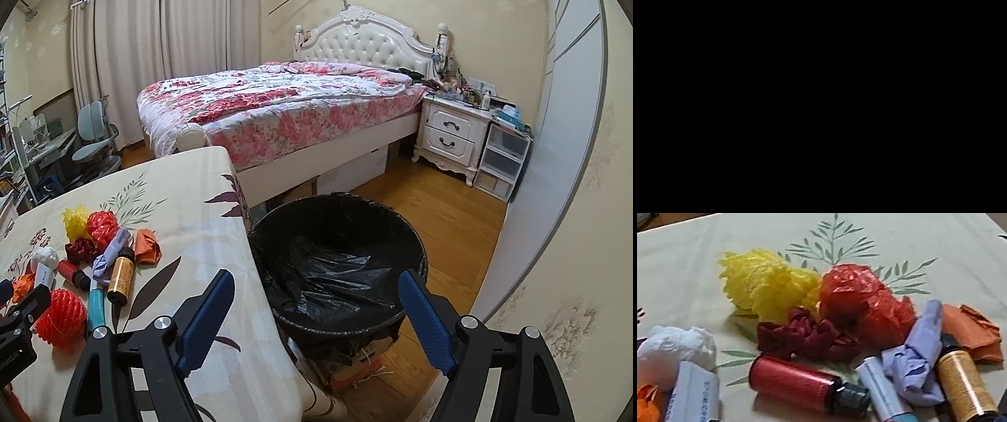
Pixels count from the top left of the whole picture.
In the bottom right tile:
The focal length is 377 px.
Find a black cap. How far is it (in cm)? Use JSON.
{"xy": [849, 399], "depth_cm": 20.4}
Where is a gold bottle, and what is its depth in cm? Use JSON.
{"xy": [966, 392], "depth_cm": 20.2}
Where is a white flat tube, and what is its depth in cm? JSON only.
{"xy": [690, 420], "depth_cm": 18.8}
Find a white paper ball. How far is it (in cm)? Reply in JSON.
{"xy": [675, 352], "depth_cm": 21.4}
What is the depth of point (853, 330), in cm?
25.3
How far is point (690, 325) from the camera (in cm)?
28.6
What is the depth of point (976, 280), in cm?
32.1
